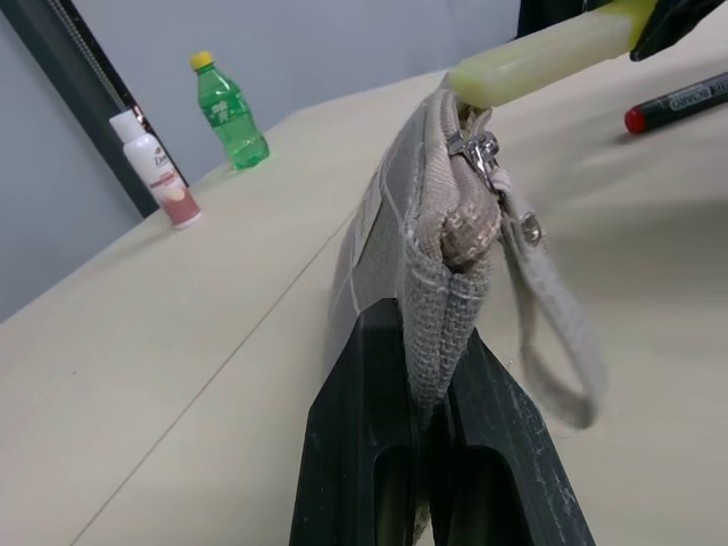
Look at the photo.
depth from camera for the spot at pixel (185, 435)
23 cm.
I need to know: is the spot at pixel (433, 506) nearer the camera than the spot at pixel (164, 471) is? Reply YES or NO.
YES.
What's the range from the camera to the spot at pixel (419, 455)?
6 cm.
Depth estimate for the spot at pixel (709, 98), please.
29 cm.
For this image, determine the depth of the spot at pixel (168, 419).
24 cm.
what is distance of the spot at pixel (390, 306) to the camera
8 cm.
Taking depth into account, what's the distance between the spot at pixel (419, 455) and the spot at pixel (164, 471)?
20 cm.
